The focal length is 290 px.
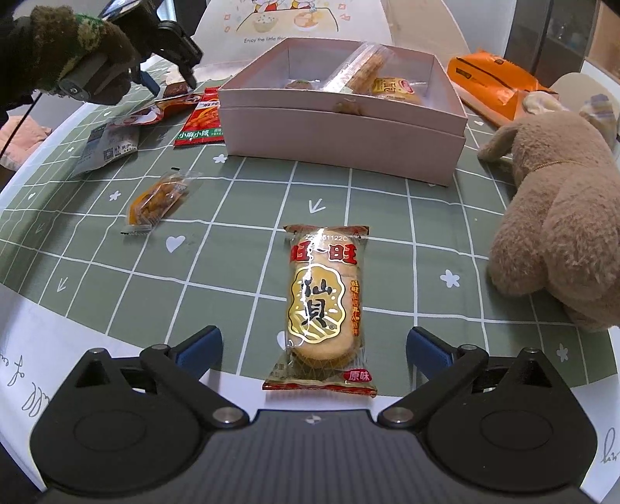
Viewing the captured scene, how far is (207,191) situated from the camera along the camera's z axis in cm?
22.0

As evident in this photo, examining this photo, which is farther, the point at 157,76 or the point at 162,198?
the point at 157,76

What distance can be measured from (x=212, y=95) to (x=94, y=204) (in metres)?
0.199

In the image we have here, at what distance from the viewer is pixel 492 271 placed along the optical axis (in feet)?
0.535

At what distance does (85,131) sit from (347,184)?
0.436 meters

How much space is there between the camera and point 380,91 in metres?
0.260

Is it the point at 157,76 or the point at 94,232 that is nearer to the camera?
the point at 94,232

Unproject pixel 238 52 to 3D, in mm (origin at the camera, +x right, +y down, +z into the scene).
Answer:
(-120, -339, 369)

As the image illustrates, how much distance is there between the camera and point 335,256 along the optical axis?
158mm

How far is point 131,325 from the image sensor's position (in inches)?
6.09

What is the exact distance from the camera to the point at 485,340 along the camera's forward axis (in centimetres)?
14.8

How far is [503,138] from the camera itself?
20.8cm

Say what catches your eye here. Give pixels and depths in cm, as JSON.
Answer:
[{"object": "pink box", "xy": [341, 124], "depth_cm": 20.1}]

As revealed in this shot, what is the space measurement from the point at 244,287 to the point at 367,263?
7.8 centimetres

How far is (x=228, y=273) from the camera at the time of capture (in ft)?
0.581

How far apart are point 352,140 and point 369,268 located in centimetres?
10.4

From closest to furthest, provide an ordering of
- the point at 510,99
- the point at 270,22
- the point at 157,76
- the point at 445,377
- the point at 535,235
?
the point at 445,377 → the point at 535,235 → the point at 510,99 → the point at 270,22 → the point at 157,76

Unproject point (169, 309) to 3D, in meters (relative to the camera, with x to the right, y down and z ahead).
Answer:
(-0.089, 0.029, 0.162)
